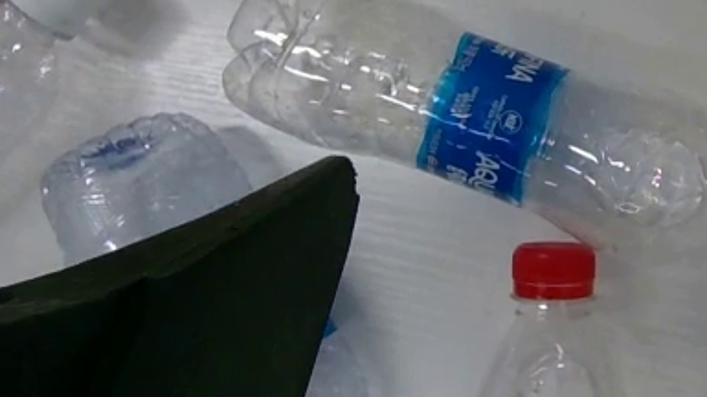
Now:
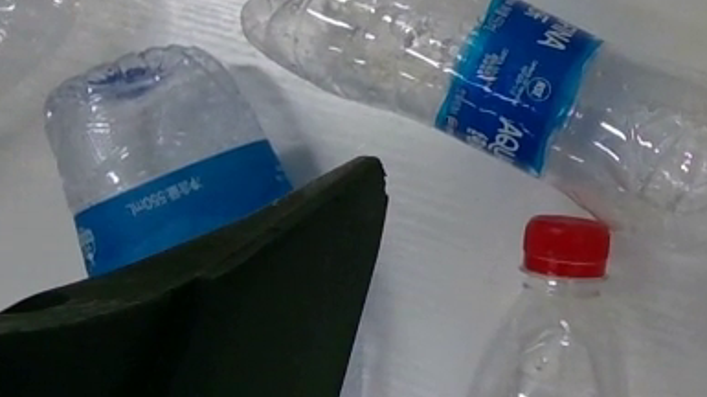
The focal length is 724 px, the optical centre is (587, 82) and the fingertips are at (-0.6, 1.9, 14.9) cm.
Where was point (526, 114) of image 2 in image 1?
[501, 147]
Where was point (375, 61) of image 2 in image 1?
[356, 110]
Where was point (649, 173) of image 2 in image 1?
[624, 192]
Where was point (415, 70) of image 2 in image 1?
[393, 115]
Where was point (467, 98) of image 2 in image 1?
[444, 137]
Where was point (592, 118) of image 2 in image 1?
[563, 144]
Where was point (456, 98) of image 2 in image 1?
[433, 138]
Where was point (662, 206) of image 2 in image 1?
[642, 223]
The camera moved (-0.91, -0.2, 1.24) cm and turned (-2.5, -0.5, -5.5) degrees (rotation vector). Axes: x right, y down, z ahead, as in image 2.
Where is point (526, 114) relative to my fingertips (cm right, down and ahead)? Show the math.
Match in image 1: (501, 147)
Lens distortion: small
With the camera's turn undone = (501, 147) rotated by (2.5, 0.5, 5.5) degrees = (503, 107)
Parallax in x = 503 - 526 = -23 px
Pixels from centre = 503 - 587 = -84 px
Depth = (focal length * move right - pixels from centre * move ahead) / parallax = (724 * (-0.91) - (-84) * 1.24) / (-23) = (-658.84 - (-104.16)) / (-23) = -554.68 / (-23) = 24.1 cm
Right of the camera = (x - centre x) * depth / focal length = (526 - 587) * 24.1 / 724 = -2.0 cm
Down from the camera = (y - centre y) * depth / focal length = (114 - 82) * 24.1 / 724 = 1.1 cm
Offset = (right, down, depth) - fingertips = (-2.0, 1.1, 24.1) - (-0.6, 1.9, 14.9) = (-1.4, -0.8, 9.2) cm
Would the fingertips close on that exact spot? no
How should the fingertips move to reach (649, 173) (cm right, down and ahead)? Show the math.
Match in image 1: (624, 192)
Lens distortion: small
With the camera's turn undone = (624, 192) rotated by (2.5, 0.5, 5.5) degrees = (621, 163)
Parallax in x = 621 - 649 = -28 px
Pixels from centre = 621 - 587 = 34 px
Depth = (focal length * move right - pixels from centre * move ahead) / parallax = (724 * (-0.91) - 34 * 1.24) / (-28) = (-658.84 - 42.16) / (-28) = -701 / (-28) = 25.0 cm
Right of the camera = (x - centre x) * depth / focal length = (649 - 587) * 25.0 / 724 = 2.1 cm
Down from the camera = (y - centre y) * depth / focal length = (173 - 82) * 25.0 / 724 = 3.1 cm
Offset = (right, down, depth) - fingertips = (2.1, 3.1, 25.0) - (-0.6, 1.9, 14.9) = (2.7, 1.2, 10.1) cm
Would the fingertips close on that exact spot? no
